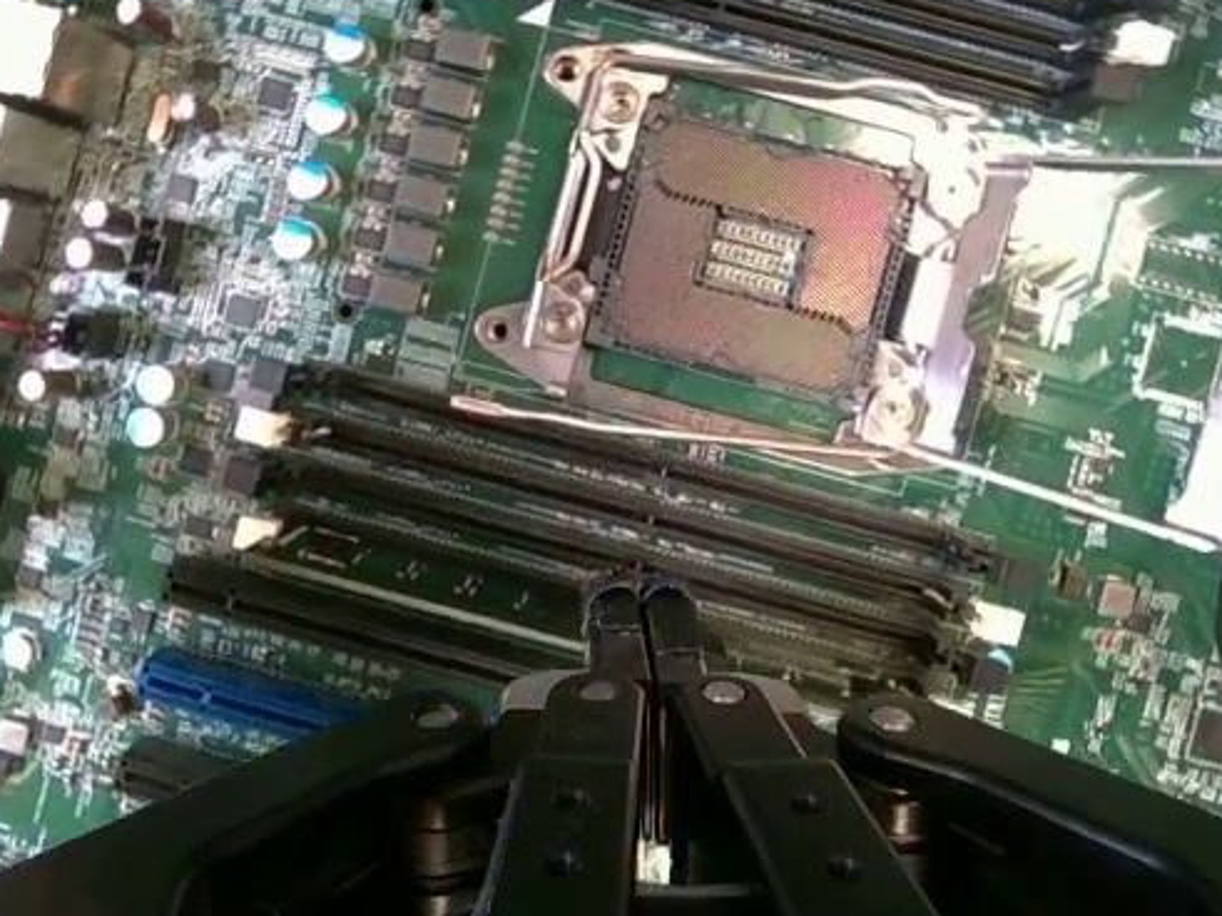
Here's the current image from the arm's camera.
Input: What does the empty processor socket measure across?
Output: That'd be about 5.8 centimetres.
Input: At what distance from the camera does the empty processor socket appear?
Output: 20.3 centimetres, roughly.
